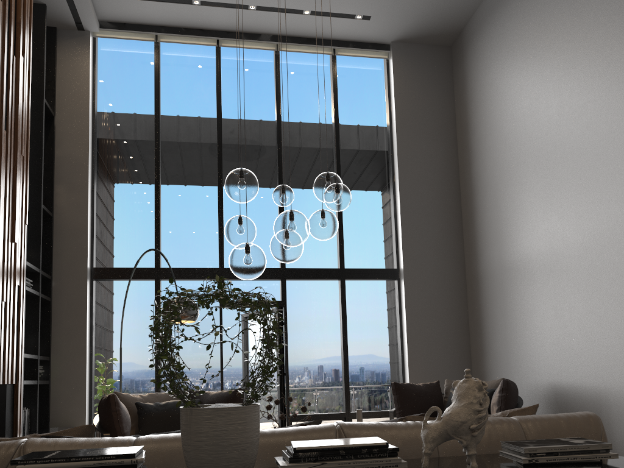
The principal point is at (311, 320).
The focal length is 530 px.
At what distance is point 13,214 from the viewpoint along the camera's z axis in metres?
5.08

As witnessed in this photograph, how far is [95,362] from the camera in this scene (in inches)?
278

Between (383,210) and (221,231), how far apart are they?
2.43 metres

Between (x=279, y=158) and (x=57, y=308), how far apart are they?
3.63m

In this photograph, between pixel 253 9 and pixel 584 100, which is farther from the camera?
pixel 253 9

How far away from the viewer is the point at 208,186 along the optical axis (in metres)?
7.57

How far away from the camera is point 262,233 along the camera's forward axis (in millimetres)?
7628

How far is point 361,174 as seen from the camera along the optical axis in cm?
799

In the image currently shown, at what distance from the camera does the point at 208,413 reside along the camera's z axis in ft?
4.42

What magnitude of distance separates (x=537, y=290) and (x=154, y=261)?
4.92m

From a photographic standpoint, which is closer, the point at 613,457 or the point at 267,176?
the point at 613,457

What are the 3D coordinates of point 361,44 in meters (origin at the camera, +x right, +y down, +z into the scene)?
(0.75, -4.15, 8.00)

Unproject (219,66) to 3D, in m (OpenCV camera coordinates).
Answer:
(-1.34, -3.66, 7.68)

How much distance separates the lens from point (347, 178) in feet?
26.1

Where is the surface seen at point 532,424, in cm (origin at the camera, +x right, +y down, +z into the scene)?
(77, 36, 187)

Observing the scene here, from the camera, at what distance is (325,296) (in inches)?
303

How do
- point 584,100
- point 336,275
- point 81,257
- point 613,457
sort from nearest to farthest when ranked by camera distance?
point 613,457 < point 584,100 < point 81,257 < point 336,275

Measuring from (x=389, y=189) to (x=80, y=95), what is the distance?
449 centimetres

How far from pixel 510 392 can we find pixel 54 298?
18.3 feet

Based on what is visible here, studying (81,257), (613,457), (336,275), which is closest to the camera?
(613,457)

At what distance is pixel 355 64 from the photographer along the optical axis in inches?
322

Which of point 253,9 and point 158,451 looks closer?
point 158,451

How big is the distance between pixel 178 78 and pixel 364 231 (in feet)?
11.3
